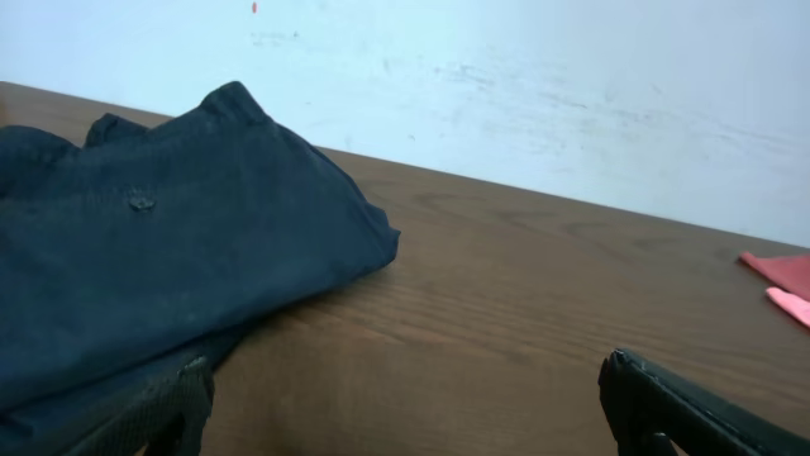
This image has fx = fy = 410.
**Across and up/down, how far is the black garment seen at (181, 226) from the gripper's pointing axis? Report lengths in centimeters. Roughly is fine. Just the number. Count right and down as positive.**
-16, 5

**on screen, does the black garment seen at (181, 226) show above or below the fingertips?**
above

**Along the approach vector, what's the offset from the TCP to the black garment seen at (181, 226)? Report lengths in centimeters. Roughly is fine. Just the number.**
18

